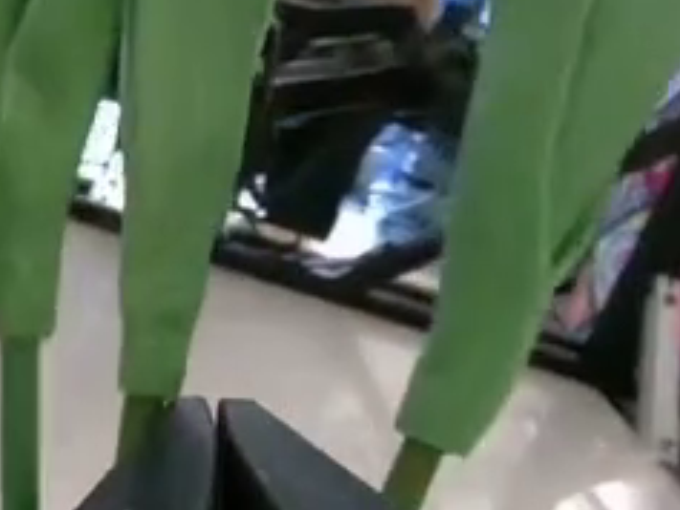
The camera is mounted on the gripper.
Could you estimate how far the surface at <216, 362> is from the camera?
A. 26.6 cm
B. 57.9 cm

B

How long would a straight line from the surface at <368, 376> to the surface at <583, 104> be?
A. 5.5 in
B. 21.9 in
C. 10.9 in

B

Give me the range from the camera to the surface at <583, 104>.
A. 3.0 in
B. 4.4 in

B

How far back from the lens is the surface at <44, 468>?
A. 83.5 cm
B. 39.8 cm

B

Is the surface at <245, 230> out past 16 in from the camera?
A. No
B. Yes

B

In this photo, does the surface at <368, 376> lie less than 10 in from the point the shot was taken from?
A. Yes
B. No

B

